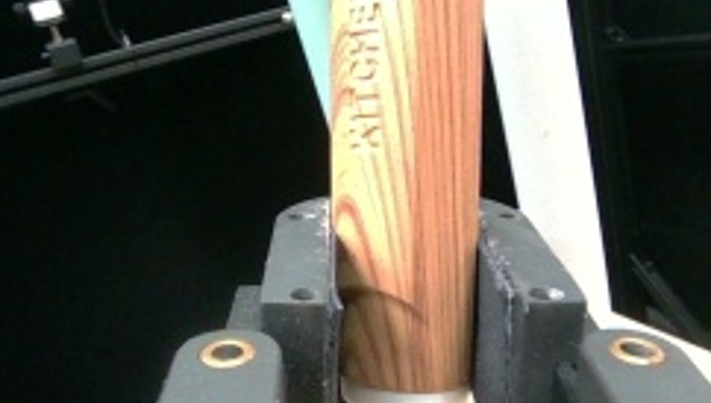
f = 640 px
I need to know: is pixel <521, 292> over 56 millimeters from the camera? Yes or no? yes
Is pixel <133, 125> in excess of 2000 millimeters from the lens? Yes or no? no
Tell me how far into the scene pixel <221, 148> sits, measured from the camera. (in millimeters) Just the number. 1119
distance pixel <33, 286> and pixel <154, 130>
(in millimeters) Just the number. 321
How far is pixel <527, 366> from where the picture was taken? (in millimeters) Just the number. 77
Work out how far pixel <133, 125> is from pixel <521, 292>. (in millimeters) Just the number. 1059
